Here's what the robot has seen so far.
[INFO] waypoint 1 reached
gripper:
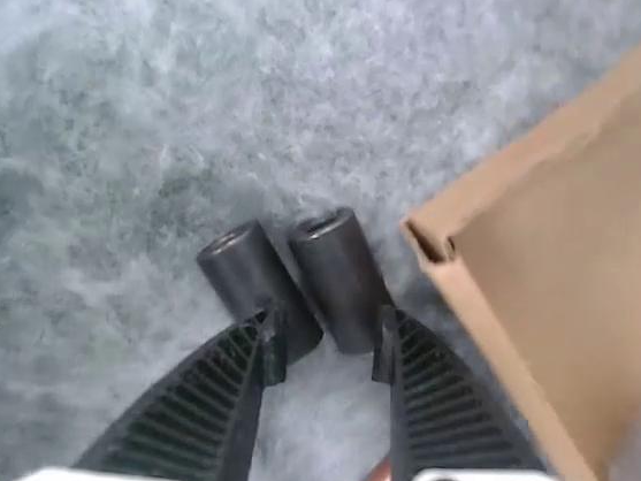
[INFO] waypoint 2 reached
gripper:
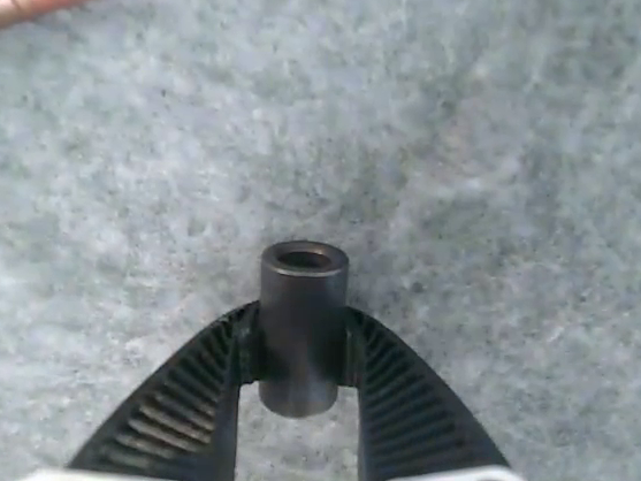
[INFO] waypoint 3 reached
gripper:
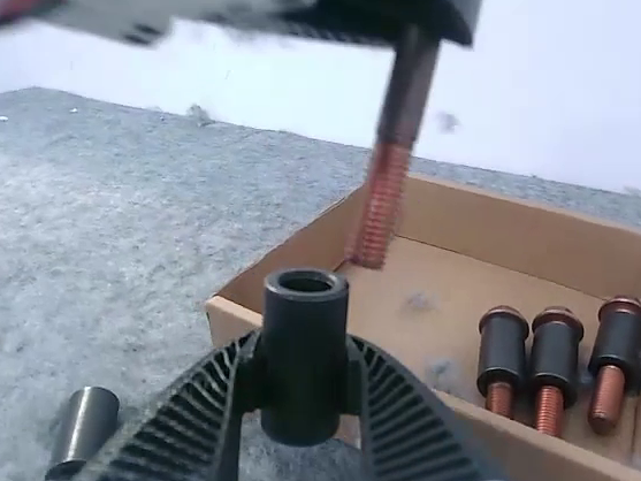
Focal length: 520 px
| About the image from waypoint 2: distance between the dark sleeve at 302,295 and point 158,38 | 0.06m |
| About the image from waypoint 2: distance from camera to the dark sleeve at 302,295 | 0.11m |
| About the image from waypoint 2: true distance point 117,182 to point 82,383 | 0.06m |
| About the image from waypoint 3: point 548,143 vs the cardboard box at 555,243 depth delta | 0.12m |
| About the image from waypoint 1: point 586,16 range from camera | 0.13m |
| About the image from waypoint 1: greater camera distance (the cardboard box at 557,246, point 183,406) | the cardboard box at 557,246 |
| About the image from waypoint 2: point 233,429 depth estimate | 0.09m |
